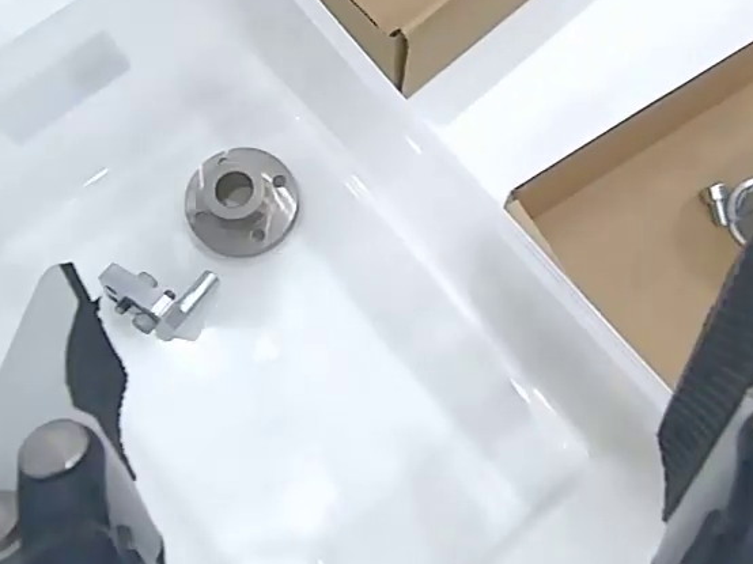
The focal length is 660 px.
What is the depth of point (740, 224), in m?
0.338
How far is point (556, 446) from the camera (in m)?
0.310
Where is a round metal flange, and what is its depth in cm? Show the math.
Pixel: (242, 196)
Edge pixels: (185, 203), (299, 203)
Span in the image = 299 − 185 = 114 px
Real span ≈ 5.6 cm
Depth = focal length × real span / span in the image = 660 × 5.6 / 114 = 32.4 cm
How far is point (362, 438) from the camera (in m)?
0.306
